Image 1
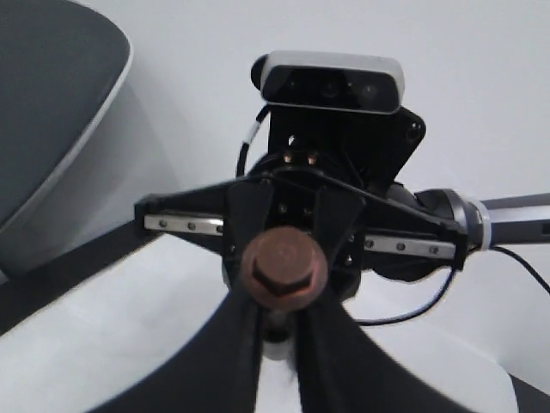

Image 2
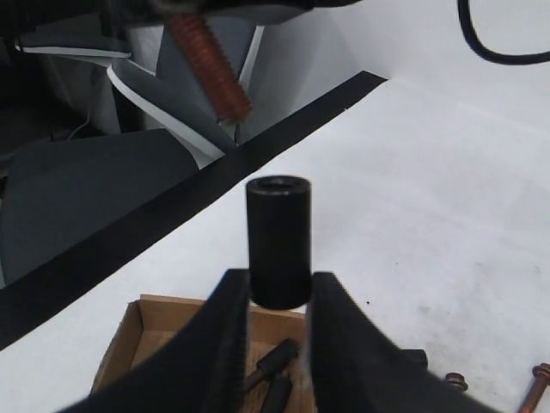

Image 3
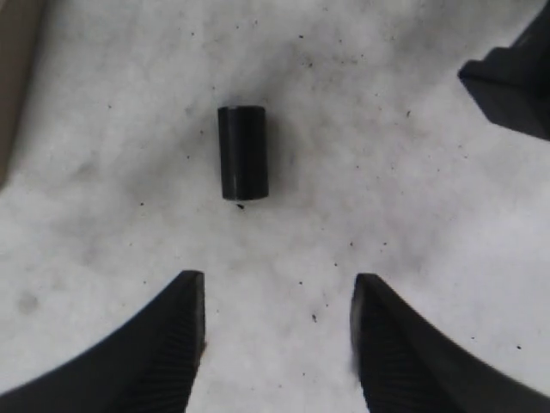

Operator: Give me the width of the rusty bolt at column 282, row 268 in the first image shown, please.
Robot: 19 mm
